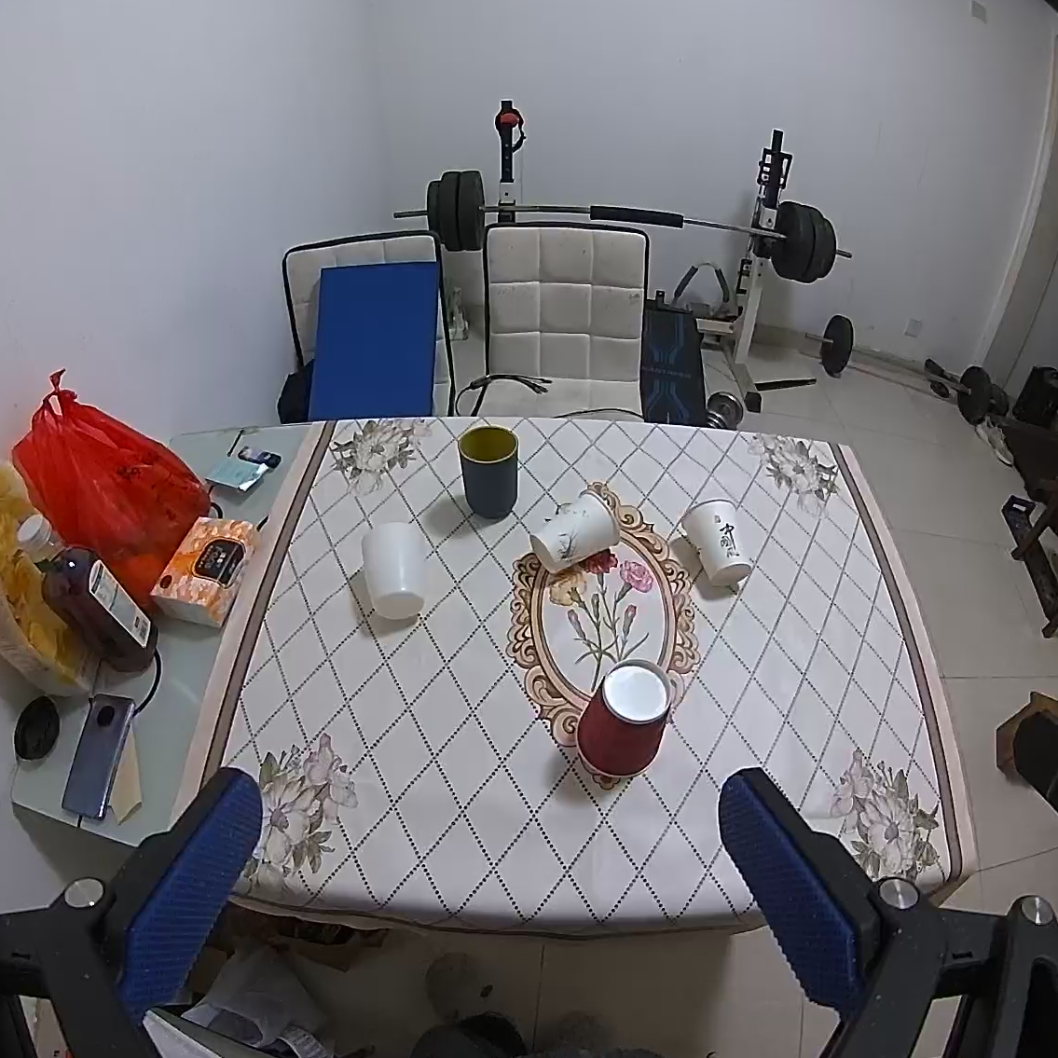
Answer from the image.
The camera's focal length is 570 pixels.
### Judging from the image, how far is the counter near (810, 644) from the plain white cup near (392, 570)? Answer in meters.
0.50 meters

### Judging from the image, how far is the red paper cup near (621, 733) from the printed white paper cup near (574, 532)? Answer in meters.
0.26 meters

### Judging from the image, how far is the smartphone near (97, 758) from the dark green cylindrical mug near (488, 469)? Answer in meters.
0.60 meters

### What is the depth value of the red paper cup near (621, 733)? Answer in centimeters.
48 centimeters

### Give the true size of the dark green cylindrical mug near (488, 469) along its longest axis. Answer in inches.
5 inches

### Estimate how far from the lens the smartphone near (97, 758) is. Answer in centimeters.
56 centimeters

